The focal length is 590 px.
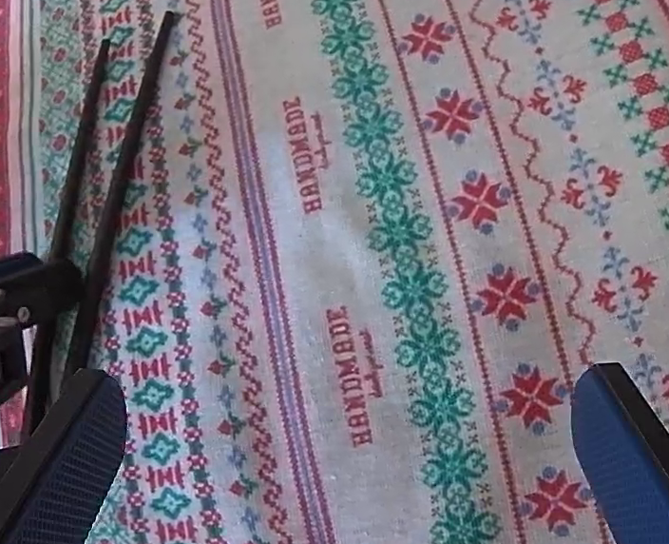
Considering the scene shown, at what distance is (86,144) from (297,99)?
8.9cm

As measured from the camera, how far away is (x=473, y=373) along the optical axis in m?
0.185

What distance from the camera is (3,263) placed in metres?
0.216

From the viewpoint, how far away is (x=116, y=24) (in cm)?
26.2

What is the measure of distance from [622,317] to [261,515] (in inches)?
4.63

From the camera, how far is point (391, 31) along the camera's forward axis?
0.214 metres

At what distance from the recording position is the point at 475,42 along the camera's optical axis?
0.203 m

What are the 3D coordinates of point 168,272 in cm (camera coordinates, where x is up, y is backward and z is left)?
(-0.1, -22.8, 5.5)

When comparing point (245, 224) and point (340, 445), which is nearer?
point (340, 445)

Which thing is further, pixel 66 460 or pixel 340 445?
pixel 340 445

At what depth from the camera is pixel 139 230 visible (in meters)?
0.236

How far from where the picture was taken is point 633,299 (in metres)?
0.171

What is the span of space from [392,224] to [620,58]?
8.4 cm

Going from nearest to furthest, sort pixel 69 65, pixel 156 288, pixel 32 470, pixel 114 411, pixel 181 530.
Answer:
pixel 32 470, pixel 114 411, pixel 181 530, pixel 156 288, pixel 69 65

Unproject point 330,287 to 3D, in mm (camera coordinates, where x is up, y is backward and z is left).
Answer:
(-5, -206, 1)

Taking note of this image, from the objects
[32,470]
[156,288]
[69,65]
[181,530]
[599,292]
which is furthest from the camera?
[69,65]

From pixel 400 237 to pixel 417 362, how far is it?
37mm

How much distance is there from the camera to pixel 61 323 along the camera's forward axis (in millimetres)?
237

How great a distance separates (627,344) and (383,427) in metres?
0.070

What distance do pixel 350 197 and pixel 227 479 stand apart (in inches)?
3.71

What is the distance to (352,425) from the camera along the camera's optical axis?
195 mm

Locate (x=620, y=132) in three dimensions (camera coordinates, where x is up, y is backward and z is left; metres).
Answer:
(0.038, -0.181, -0.080)

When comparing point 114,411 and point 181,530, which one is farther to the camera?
point 181,530
